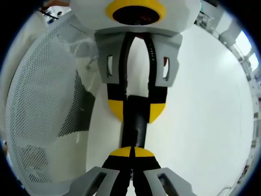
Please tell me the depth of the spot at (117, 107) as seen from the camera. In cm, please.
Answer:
12.3
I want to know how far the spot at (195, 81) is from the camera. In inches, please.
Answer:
6.6
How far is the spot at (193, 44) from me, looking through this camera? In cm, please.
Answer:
20.6
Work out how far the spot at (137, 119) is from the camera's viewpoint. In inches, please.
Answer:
5.5
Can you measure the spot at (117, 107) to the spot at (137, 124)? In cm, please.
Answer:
4.3
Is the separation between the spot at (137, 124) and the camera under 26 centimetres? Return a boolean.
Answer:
true
